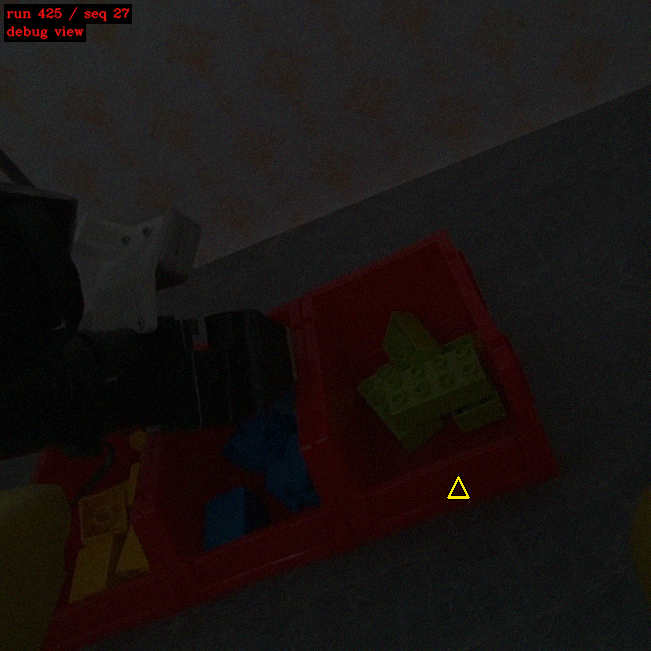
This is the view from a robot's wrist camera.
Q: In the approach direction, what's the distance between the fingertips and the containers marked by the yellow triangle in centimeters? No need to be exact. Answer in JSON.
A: {"value_cm": 17}
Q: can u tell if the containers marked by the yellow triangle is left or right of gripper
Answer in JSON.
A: {"value": "right"}
